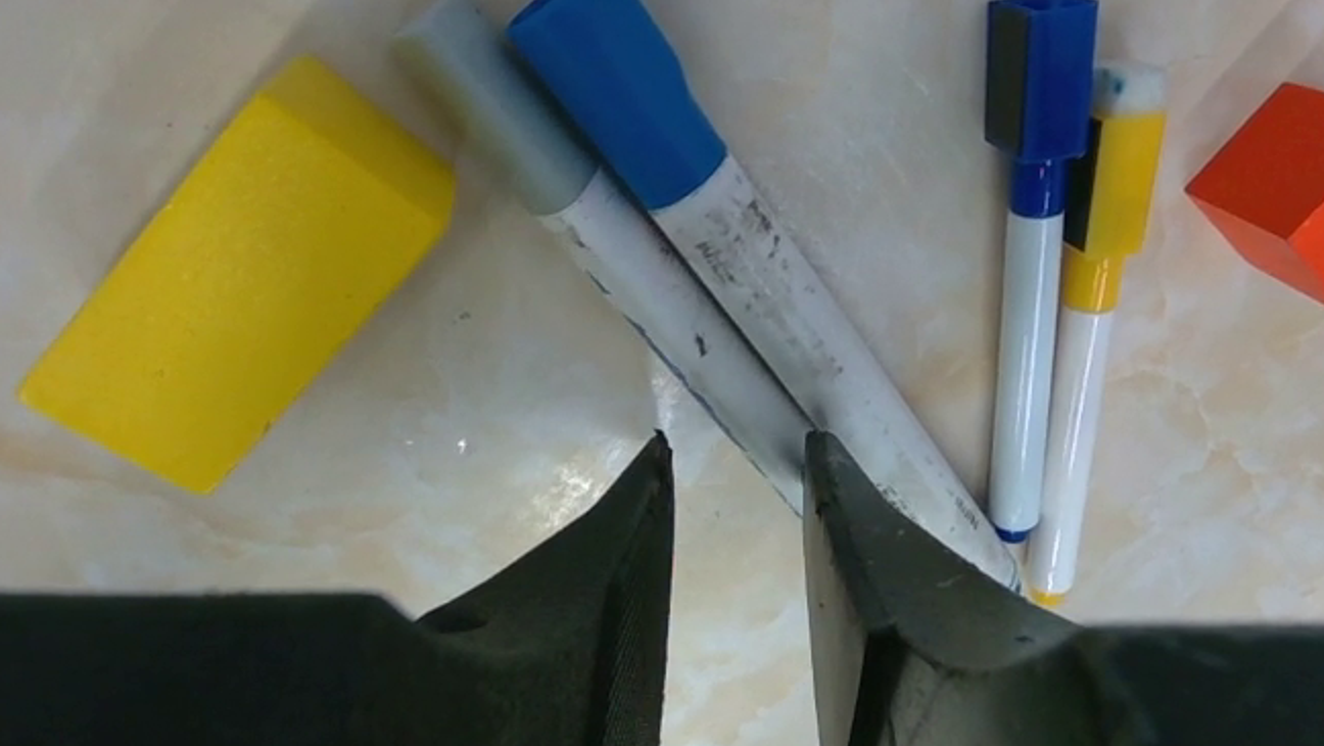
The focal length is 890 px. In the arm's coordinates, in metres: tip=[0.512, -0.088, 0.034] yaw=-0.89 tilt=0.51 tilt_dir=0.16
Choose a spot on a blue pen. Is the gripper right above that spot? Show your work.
Blue pen: pixel (1038, 23)
Spot straight below the gripper: (740, 448)
Error right in the image ≈ 0.042 m
Error up in the image ≈ 0.069 m
Image right, in the arm's axes = (cos(yaw), sin(yaw)) = (cos(-0.89), sin(-0.89)) = (0.629, -0.777)
Image up, in the arm's axes = (-sin(yaw), cos(yaw)) = (0.777, 0.629)
Move = error right * image right + error up * image up = 0.042 * (0.629, -0.777) + 0.069 * (0.777, 0.629) = (0.080, 0.011) m
Target = tip + move = (0.512, -0.088) + (0.080, 0.011) = (0.592, -0.077) m
Length of the move = sqrt(0.080^2 + 0.011^2) = 0.081 m
Lined up (within 0.02 m)? 0.081 >= 0.02, so no
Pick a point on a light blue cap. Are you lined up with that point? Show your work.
Light blue cap: pixel (587, 37)
Spot straight below the gripper: (740, 448)
Error right in the image ≈ -0.022 m
Error up in the image ≈ 0.068 m
Image right, in the arm's axes = (cos(yaw), sin(yaw)) = (cos(-0.89), sin(-0.89)) = (0.629, -0.777)
Image up, in the arm's axes = (-sin(yaw), cos(yaw)) = (0.777, 0.629)
Move = error right * image right + error up * image up = -0.022 * (0.629, -0.777) + 0.068 * (0.777, 0.629) = (0.039, 0.060) m
Target = tip + move = (0.512, -0.088) + (0.039, 0.060) = (0.551, -0.028) m
Length of the move = sqrt(0.039^2 + 0.060^2) = 0.072 m
Lined up (within 0.02 m)? 0.072 >= 0.02, so no
